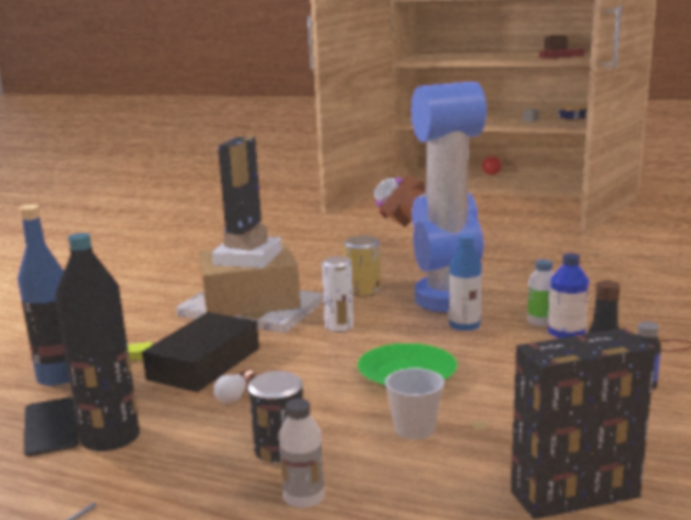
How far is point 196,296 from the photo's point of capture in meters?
1.711

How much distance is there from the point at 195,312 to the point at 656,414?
859mm

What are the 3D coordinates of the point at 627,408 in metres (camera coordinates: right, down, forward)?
(0.329, 0.175, 0.997)

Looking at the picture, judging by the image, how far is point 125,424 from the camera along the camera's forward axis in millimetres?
1190

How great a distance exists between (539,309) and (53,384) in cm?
86.8

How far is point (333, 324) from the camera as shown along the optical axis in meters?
1.552

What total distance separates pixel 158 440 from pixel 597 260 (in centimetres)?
109.8

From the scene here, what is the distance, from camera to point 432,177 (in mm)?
1582

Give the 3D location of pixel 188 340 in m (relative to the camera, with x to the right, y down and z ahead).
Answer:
(-0.268, 0.138, 1.411)

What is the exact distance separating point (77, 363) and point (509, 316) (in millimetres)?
822

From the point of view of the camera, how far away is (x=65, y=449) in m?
1.191

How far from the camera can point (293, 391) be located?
111.4 centimetres

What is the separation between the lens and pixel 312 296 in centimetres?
168.7

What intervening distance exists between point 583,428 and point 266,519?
39.6 centimetres

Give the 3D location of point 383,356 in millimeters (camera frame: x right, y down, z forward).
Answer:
(64, 165, 1432)

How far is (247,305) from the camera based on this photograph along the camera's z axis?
1.603m

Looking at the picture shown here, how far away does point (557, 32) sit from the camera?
2465 millimetres
